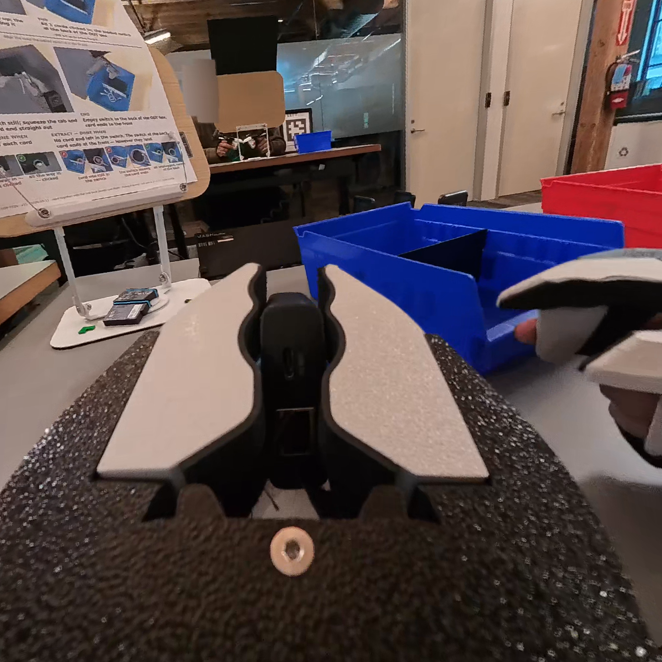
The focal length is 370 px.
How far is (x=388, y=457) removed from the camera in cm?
7.0

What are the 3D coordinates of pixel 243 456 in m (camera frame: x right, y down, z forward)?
(-0.018, 0.024, 0.072)

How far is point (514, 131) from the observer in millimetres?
4500

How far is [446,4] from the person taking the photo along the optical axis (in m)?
3.637

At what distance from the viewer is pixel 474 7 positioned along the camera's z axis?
3738 mm

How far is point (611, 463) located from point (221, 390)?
0.902 ft

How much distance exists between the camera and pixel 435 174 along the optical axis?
4426 millimetres

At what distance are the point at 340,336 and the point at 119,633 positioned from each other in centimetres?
6.8

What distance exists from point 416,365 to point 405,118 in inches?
181.59

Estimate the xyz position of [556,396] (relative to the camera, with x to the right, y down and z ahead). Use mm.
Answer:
(172, 47, 318)

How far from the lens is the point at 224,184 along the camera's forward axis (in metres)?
1.722

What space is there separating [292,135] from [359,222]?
8.188 feet

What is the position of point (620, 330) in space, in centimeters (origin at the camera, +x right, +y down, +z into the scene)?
(15.4, -0.3, 22.1)

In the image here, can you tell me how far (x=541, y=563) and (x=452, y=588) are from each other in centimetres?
1.6

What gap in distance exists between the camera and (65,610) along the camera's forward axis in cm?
4.4

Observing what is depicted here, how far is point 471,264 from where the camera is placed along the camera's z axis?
1.623ft

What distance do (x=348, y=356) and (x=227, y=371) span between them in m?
0.028

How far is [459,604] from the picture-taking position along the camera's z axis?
51 millimetres
